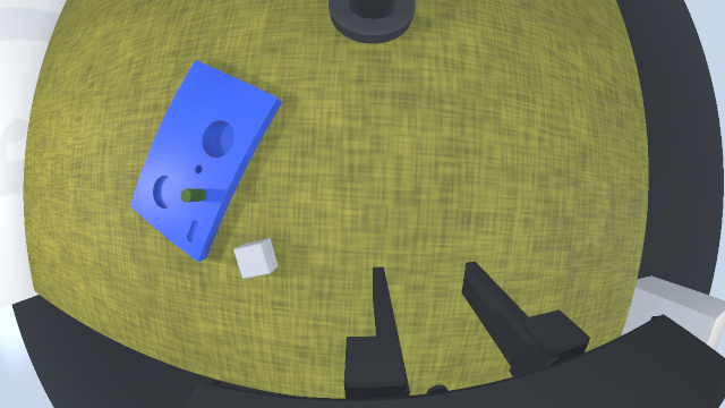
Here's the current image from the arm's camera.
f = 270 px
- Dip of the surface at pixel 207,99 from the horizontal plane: 0 deg
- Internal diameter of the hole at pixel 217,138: 3.7 cm
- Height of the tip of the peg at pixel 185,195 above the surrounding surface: 2.7 cm
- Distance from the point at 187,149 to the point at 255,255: 13.1 cm
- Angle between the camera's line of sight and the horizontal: 87 deg
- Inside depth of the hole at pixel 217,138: 1.4 cm
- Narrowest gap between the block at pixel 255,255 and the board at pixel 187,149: 3.4 cm
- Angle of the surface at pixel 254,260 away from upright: 90 deg
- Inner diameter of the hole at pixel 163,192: 3.5 cm
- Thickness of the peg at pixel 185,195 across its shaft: 1.2 cm
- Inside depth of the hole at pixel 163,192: 0.8 cm
